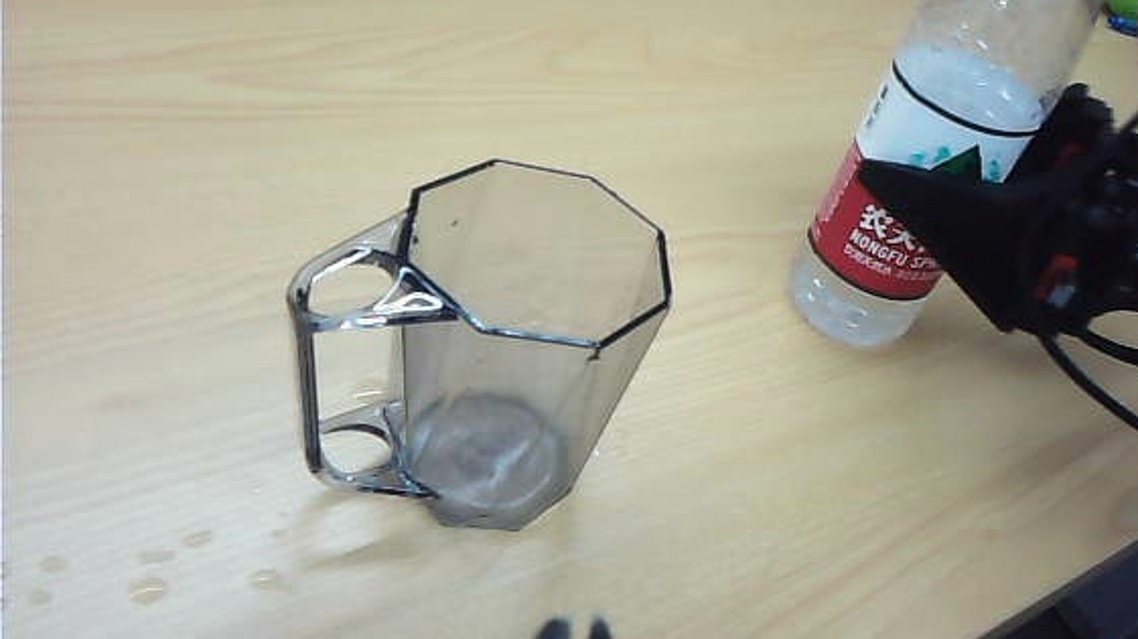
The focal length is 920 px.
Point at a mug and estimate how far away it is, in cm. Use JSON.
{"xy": [518, 347], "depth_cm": 24.8}
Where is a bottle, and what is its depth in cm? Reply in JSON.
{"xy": [974, 23], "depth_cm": 34.7}
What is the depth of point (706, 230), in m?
0.491
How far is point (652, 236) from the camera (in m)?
0.297
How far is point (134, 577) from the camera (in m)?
0.275
